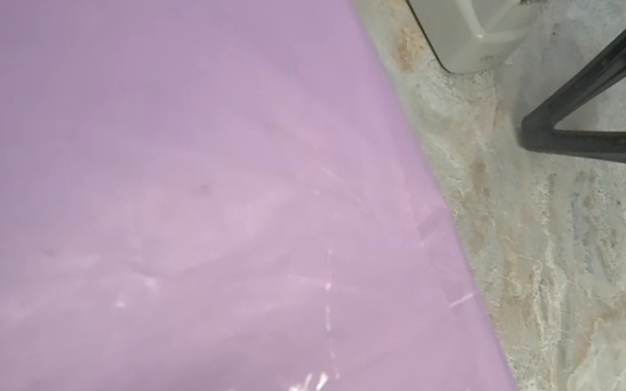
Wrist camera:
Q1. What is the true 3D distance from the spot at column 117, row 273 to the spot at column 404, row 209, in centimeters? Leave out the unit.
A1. 5.5

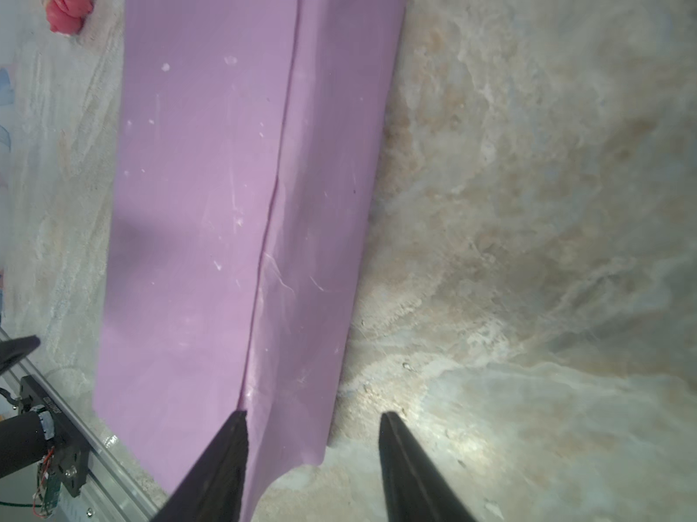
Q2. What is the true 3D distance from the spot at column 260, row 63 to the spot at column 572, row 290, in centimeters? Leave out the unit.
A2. 16.4

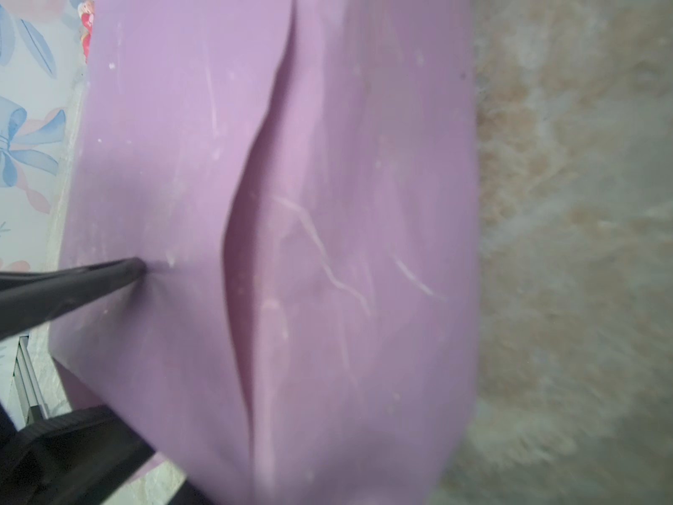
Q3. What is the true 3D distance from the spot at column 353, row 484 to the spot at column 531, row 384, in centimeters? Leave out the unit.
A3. 5.8

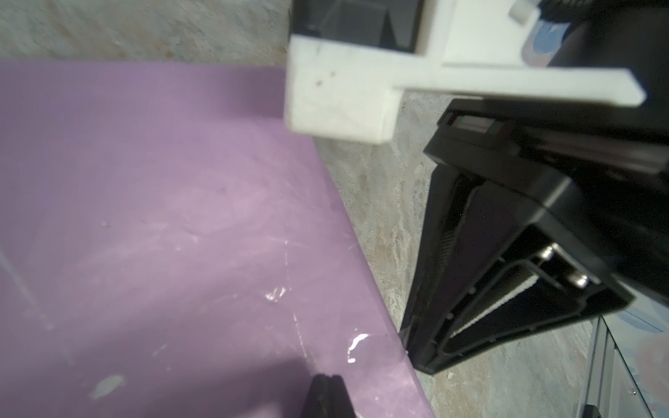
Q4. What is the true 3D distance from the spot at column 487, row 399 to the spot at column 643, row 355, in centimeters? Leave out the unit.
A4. 46.7

